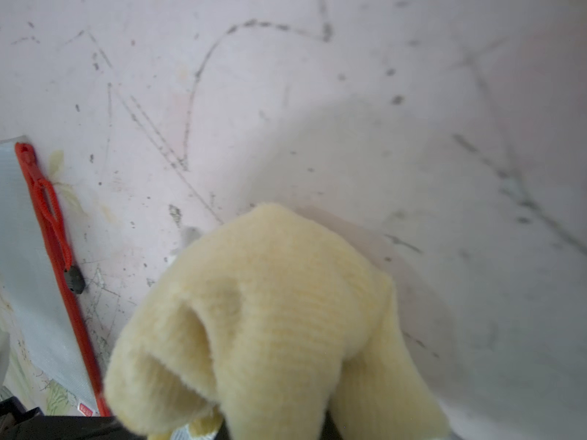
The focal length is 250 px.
(1) Can you tell how far the red zipper at (54, 246) is from the camera in inches?
Solution: 6.5 inches
(2) distance from camera to point (505, 320) in inches?
Solution: 3.0 inches
(3) Tell me the distance between the camera and point (16, 388). I need it in inches.
Solution: 13.8 inches
(4) Can you tell how far point (431, 28) is from the camera in inches?
Solution: 2.5 inches
(5) I'd like the distance from the camera to point (487, 329). I need it in inches.
Solution: 3.1 inches
(6) Measure the straight-line distance from the red zipper at (54, 246) to point (487, 329). I need it in inches.
Solution: 9.8 inches
